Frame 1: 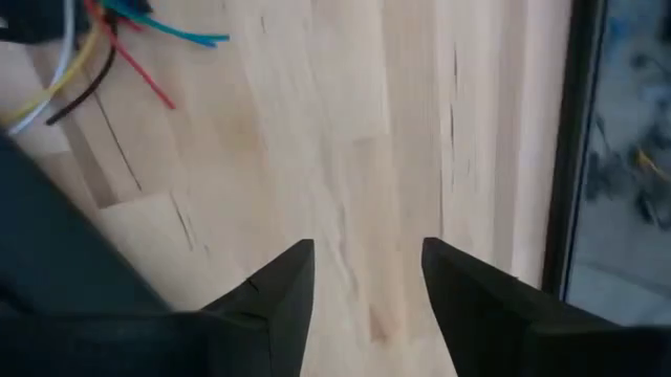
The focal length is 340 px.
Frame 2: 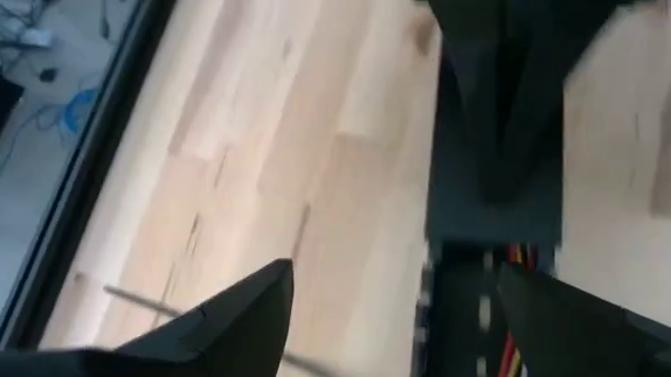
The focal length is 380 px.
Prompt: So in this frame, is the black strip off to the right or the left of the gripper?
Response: left

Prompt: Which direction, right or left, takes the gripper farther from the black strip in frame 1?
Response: left

